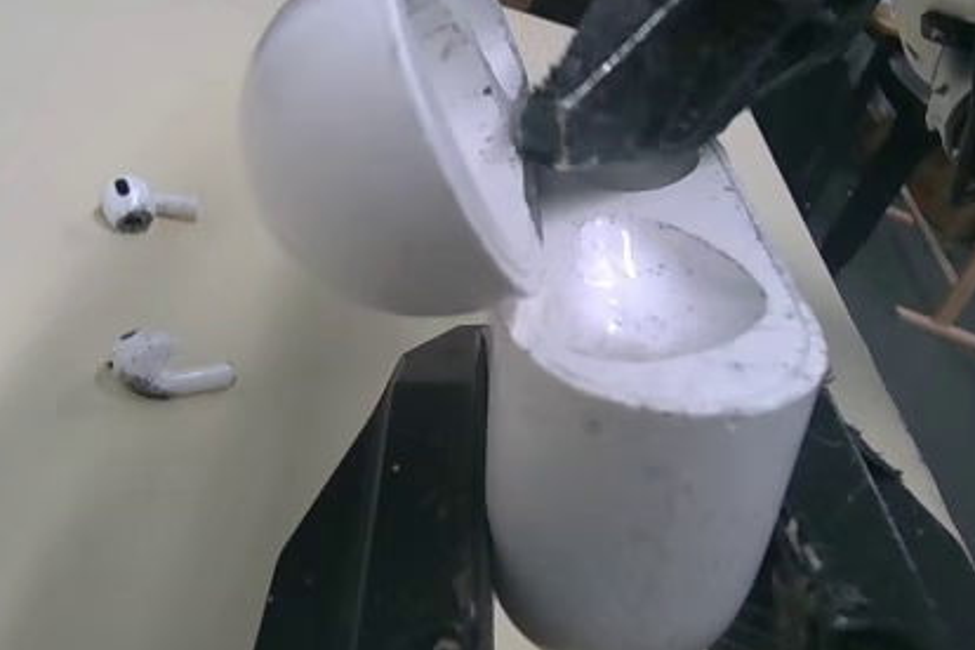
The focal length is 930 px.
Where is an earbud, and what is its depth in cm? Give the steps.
Position in the image: (140, 359)
Opposite edges: (114, 346), (208, 390)
Apparent size = sqrt((208 - 114)^2 + (390 - 346)^2) = 104 px
Actual size: about 2.5 cm
Distance from the camera = focal length * actual size / apparent size = 930 * 2.5 / 104 = 22.4 cm
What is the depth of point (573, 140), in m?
0.067
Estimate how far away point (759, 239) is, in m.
0.067
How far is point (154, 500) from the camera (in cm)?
20.2
